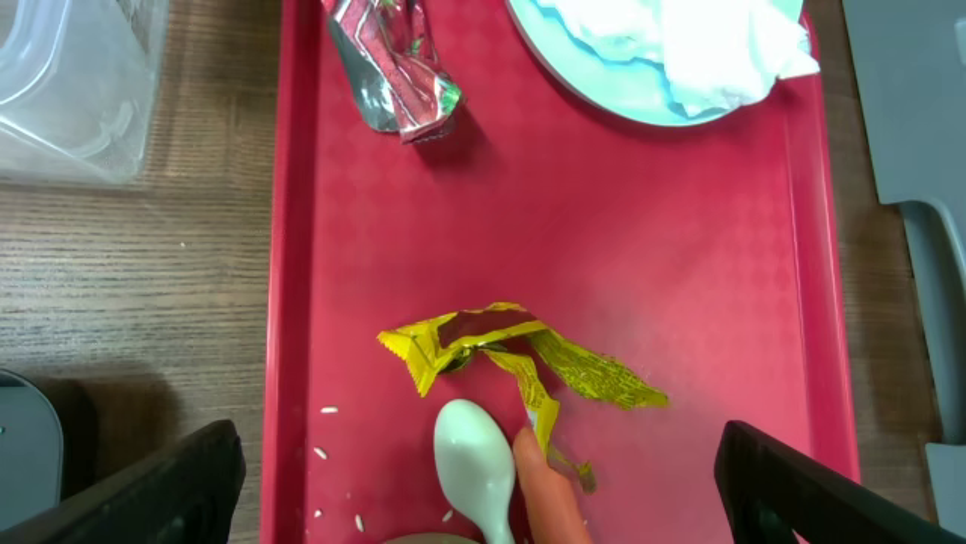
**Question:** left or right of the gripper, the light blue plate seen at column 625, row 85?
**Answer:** Right.

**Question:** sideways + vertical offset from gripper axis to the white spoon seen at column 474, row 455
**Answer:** Left: 0.003 m, down: 0.091 m.

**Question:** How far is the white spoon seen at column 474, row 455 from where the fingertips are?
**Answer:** 0.124 m.

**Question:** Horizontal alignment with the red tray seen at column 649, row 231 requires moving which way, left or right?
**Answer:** Right.

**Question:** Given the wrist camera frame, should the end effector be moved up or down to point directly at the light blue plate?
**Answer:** Up.

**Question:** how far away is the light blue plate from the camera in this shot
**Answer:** 0.256 m.

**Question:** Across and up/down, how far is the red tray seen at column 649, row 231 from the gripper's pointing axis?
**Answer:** Right: 0.089 m, down: 0.023 m.

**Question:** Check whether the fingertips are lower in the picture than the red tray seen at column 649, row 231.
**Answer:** Yes.

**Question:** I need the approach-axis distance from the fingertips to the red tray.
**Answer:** 0.175 m.

